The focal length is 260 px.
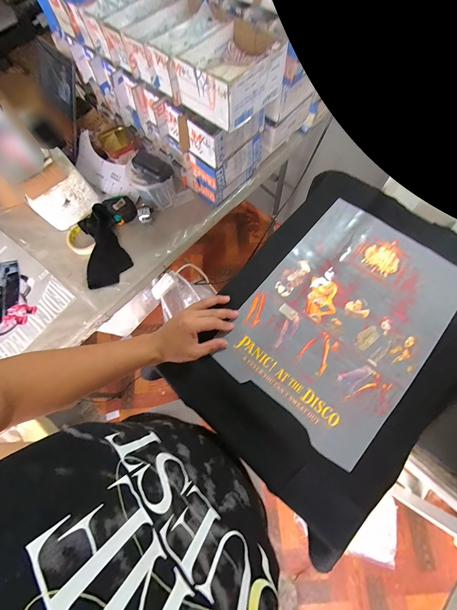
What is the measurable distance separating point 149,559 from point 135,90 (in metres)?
0.769

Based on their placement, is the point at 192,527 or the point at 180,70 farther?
the point at 180,70

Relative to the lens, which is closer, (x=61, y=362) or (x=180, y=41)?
(x=61, y=362)

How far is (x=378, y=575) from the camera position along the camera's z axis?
1056 mm

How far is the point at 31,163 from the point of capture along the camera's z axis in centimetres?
65.0

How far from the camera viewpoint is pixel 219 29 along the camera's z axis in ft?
1.545

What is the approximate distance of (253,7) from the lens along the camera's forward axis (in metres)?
0.463

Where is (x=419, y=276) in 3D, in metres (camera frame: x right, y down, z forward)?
(0.358, -0.053, 0.486)

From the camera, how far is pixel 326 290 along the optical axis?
0.489 m

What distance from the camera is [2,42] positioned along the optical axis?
1055 millimetres

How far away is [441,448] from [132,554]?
0.552m

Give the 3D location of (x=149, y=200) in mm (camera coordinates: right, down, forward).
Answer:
(-219, -290, 718)

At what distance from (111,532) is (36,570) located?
5.0cm

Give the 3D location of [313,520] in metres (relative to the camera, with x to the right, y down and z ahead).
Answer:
(0.125, 0.315, 0.378)

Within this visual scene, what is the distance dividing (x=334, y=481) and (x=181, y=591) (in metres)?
0.287

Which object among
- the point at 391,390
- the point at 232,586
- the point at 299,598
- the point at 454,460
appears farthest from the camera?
the point at 299,598

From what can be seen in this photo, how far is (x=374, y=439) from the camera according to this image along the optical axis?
1.311 ft

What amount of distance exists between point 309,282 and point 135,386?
3.656 feet

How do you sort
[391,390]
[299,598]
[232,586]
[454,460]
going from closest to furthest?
[232,586] → [391,390] → [454,460] → [299,598]

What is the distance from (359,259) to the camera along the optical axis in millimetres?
504

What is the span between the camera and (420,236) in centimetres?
55.9

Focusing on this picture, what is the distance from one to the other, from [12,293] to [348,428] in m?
0.845
